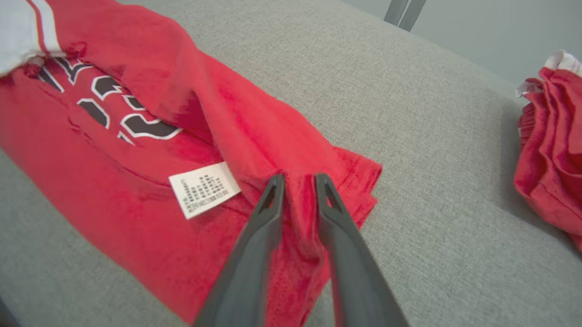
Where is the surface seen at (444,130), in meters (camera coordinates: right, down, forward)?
(0.136, -0.029, 0.200)

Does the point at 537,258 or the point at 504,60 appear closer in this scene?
the point at 537,258

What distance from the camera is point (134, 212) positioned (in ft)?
0.41

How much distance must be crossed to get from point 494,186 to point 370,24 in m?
0.24

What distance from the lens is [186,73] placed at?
13.9 cm

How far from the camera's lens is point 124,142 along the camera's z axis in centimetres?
14.4

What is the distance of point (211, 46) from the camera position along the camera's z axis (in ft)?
0.71

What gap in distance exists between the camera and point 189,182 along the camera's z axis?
0.373ft

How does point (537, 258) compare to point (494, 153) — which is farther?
point (494, 153)

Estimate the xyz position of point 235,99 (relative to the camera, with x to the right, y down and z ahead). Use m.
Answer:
(-0.036, -0.042, 0.150)

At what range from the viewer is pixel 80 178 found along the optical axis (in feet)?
0.44

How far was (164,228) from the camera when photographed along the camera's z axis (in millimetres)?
122

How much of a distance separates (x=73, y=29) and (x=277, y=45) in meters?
0.18

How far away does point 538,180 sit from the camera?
153 mm

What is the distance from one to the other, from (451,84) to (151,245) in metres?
0.31

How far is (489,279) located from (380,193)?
85 millimetres

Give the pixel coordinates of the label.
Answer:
[205,188]

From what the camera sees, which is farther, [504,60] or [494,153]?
[504,60]
